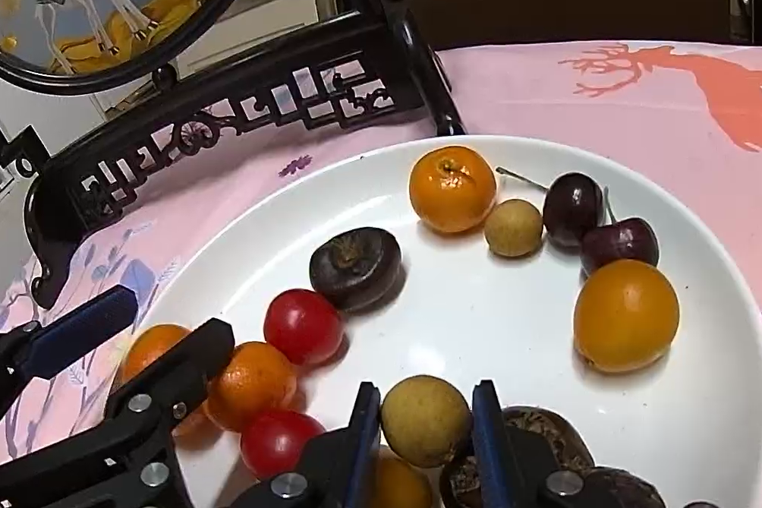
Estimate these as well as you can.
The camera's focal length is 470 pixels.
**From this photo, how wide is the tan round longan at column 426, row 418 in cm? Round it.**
Somewhere near 2 cm.

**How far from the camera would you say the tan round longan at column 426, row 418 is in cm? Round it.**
The tan round longan at column 426, row 418 sits about 11 cm away.

